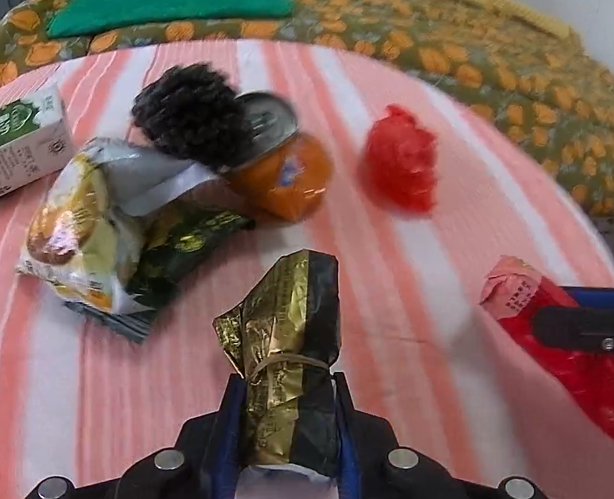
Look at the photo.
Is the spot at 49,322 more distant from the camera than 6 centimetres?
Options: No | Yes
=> Yes
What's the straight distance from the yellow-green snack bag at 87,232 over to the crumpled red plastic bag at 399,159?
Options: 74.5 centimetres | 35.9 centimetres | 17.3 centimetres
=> 17.3 centimetres
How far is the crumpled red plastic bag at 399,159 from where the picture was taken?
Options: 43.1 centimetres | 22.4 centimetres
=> 22.4 centimetres
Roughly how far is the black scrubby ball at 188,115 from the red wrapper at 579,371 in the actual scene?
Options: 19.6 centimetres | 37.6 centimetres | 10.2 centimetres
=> 19.6 centimetres
